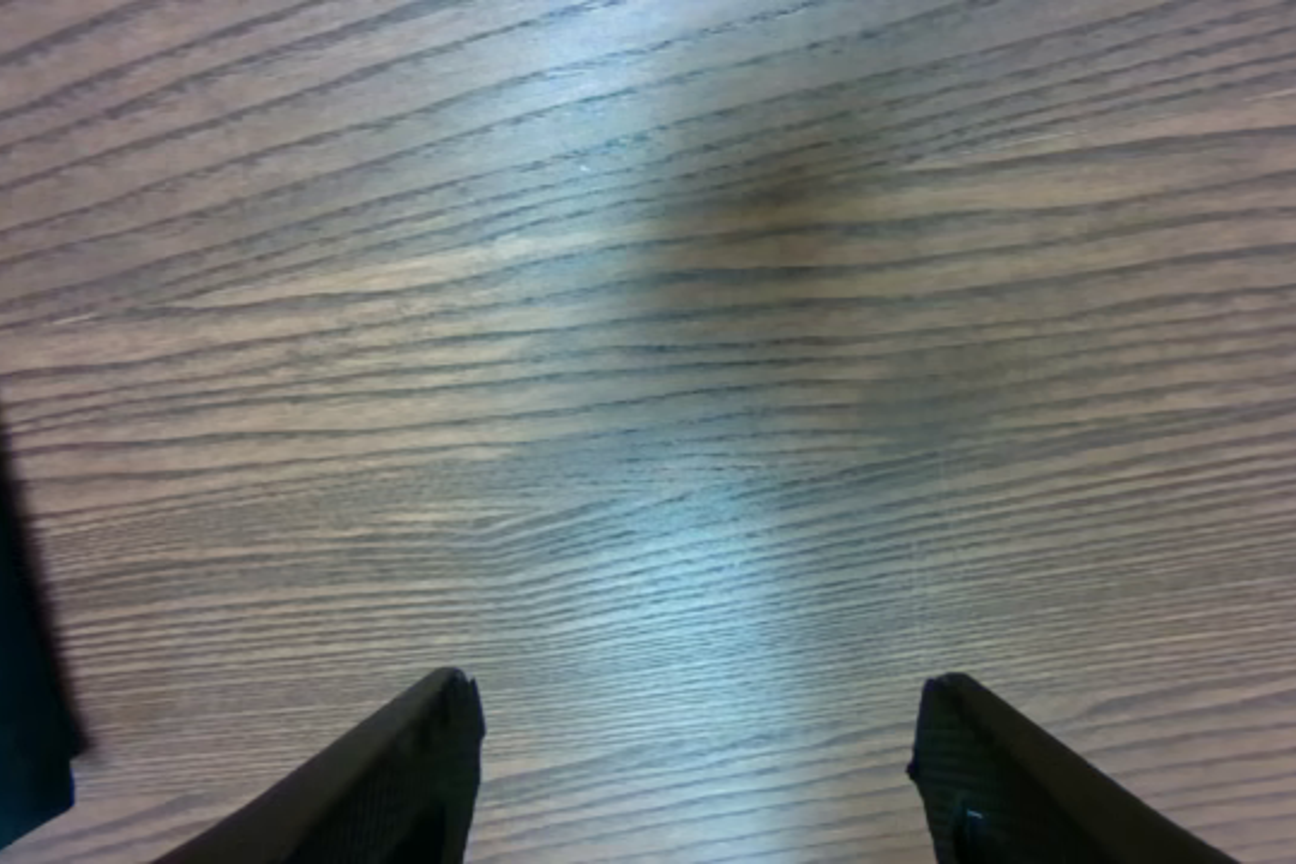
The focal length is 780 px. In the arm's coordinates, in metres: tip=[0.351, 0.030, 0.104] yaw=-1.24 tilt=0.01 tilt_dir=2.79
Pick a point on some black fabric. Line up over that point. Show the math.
Black fabric: pixel (8, 733)
Spot straight below the gripper: (701, 381)
Error right in the image ≈ -0.208 m
Error up in the image ≈ -0.111 m
Image right, in the arm's axes = (cos(yaw), sin(yaw)) = (cos(-1.24), sin(-1.24)) = (0.325, -0.946)
Image up, in the arm's axes = (-sin(yaw), cos(yaw)) = (0.946, 0.325)
Move = error right × image right + error up × image up = -0.208 × (0.325, -0.946) + (-0.111) × (0.946, 0.325) = (-0.173, 0.161) m
Goal = tip + move = (0.351, 0.030) + (-0.173, 0.161) = (0.178, 0.191) m
Length of the move = √((-0.173)² + 0.161²) = 0.236 m
Already lined up (within 0.02 m)? 0.236 ≥ 0.02, so no
